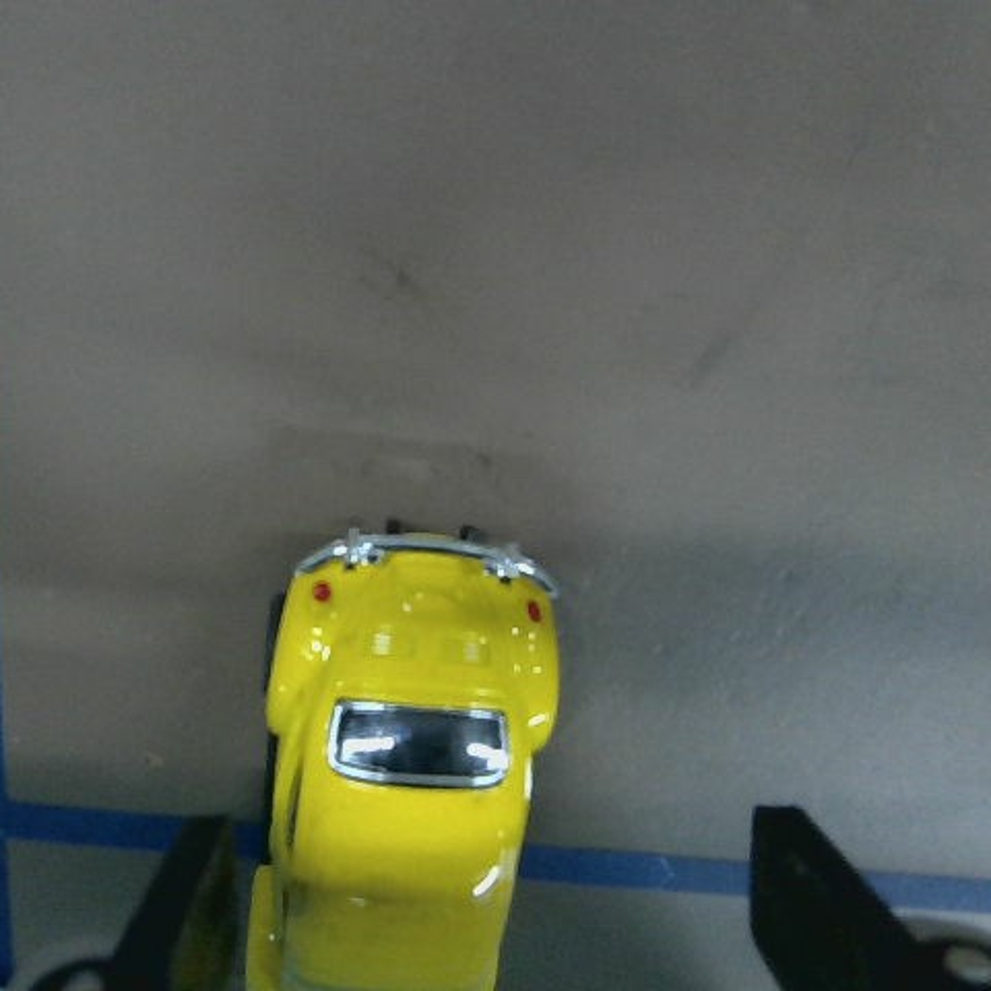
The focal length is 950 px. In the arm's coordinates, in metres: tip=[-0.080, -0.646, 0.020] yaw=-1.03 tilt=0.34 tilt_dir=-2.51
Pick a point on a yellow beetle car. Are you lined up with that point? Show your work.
Yellow beetle car: at (416, 661)
Going straight down, the gripper lands at: (490, 847)
Offset right in the image ≈ -0.011 m
Offset up in the image ≈ 0.039 m
Image right, in the arm's axes = (cos(yaw), sin(yaw)) = (cos(-1.03), sin(-1.03)) = (0.515, -0.857)
Image up, in the arm's axes = (-sin(yaw), cos(yaw)) = (0.857, 0.515)
Move = offset right × image right + offset up × image up = -0.011 × (0.515, -0.857) + 0.039 × (0.857, 0.515) = (0.028, 0.030) m
Goal = tip + move = (-0.080, -0.646) + (0.028, 0.030) = (-0.052, -0.616) m
Length of the move = √(0.028² + 0.030²) = 0.041 m
Lined up (within 0.02 m)? 0.041 ≥ 0.02, so no
